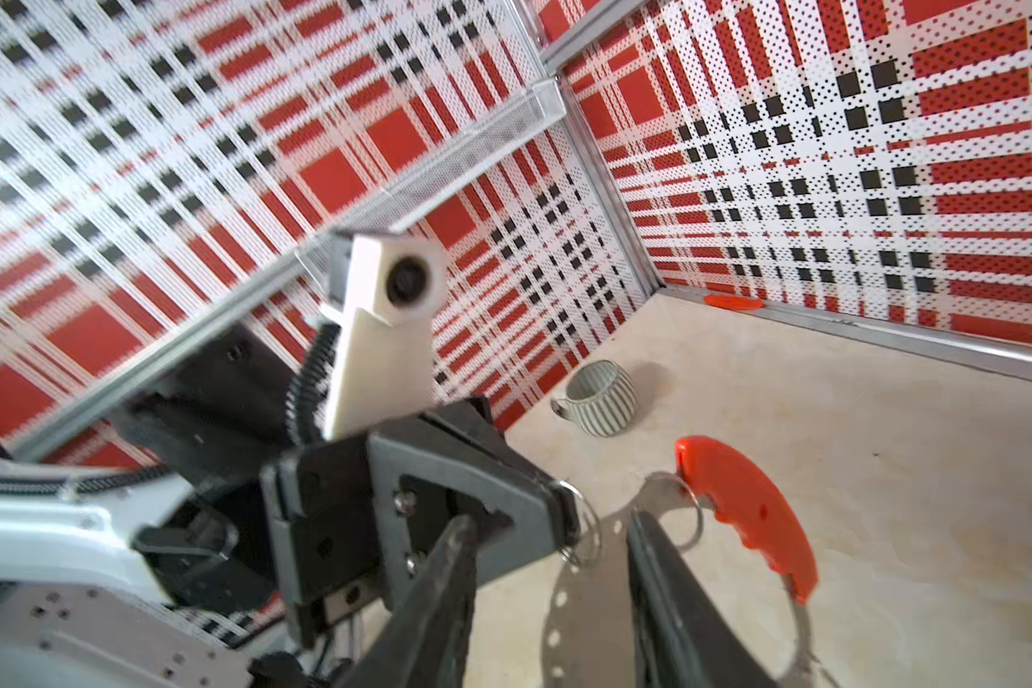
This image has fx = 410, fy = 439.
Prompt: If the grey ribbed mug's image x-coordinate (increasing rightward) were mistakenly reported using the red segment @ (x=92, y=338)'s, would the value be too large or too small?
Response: too small

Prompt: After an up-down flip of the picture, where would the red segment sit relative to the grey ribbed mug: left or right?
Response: left

